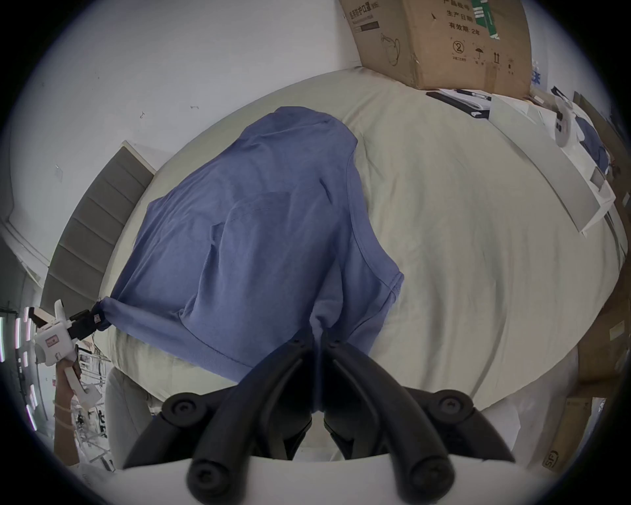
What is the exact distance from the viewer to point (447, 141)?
7.83 inches

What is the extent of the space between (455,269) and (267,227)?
0.191 metres

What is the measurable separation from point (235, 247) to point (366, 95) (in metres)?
0.464

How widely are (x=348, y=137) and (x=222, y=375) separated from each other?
0.348 meters

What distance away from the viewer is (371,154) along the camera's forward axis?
22.5 cm

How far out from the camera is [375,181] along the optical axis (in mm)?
201

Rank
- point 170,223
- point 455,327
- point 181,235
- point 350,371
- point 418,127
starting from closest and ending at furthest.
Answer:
1. point 350,371
2. point 455,327
3. point 418,127
4. point 181,235
5. point 170,223

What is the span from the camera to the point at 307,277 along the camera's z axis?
0.162 meters

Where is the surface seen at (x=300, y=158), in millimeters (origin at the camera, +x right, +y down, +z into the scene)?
(-21, -140, 256)

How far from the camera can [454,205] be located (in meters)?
0.157

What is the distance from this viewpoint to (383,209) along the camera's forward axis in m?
0.181

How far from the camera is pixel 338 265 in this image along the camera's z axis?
165mm

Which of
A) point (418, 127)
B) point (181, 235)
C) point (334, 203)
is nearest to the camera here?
point (334, 203)

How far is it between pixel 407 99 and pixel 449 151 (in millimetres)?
224

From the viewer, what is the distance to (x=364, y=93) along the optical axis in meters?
0.356

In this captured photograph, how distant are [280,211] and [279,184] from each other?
0.060 metres

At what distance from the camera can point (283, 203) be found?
213mm

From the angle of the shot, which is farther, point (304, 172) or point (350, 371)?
point (304, 172)

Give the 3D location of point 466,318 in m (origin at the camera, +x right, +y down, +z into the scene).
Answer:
(0.121, 0.052, 0.111)

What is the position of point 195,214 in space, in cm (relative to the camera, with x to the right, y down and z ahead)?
(-21.9, -7.1, 29.3)

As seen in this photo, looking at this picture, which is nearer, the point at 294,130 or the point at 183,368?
the point at 183,368

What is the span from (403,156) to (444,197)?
3.26 inches

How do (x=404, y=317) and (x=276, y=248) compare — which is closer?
(x=404, y=317)
